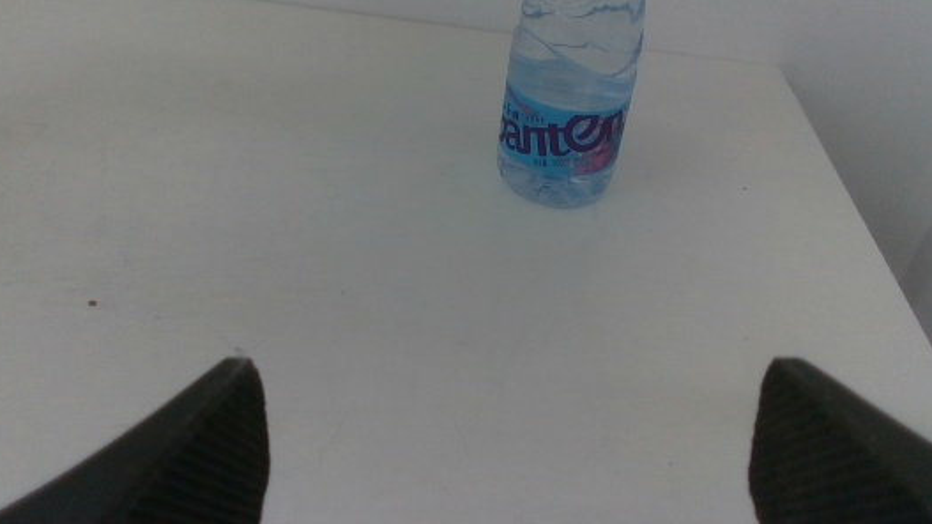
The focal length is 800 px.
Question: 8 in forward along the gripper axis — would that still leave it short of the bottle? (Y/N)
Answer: Y.

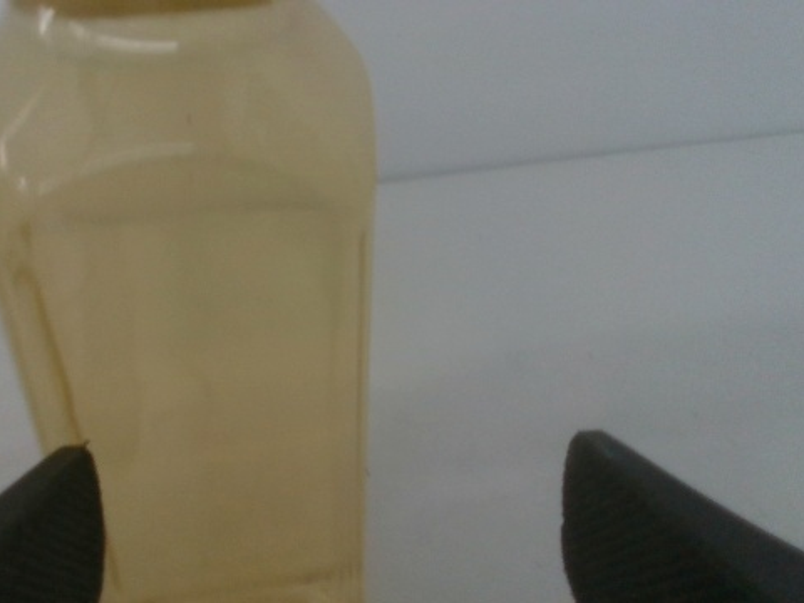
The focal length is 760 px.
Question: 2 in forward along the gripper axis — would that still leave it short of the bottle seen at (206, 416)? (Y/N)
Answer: Y.

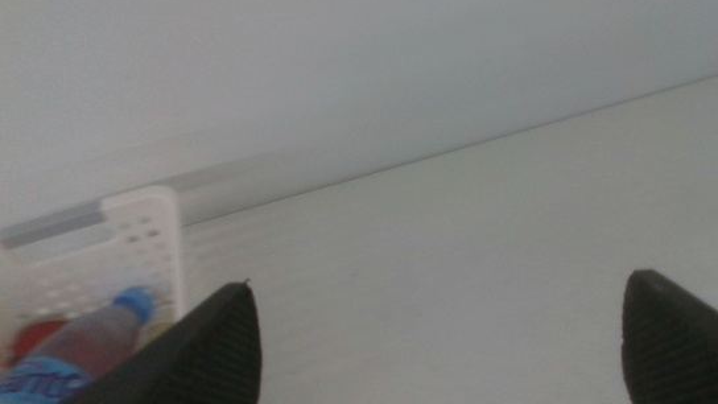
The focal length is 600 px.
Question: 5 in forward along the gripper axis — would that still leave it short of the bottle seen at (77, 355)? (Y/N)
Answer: Y.

